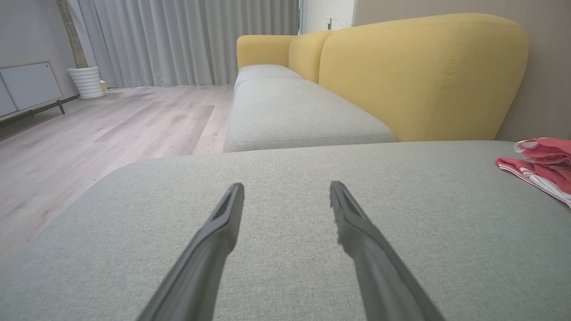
camera depth of point (64, 94): 244cm
camera depth of point (271, 87): 116cm
camera depth of point (520, 97): 63cm
camera depth of point (241, 25): 319cm
camera depth of point (117, 47): 306cm
camera depth of point (178, 197): 33cm
point (235, 130) camera depth: 69cm
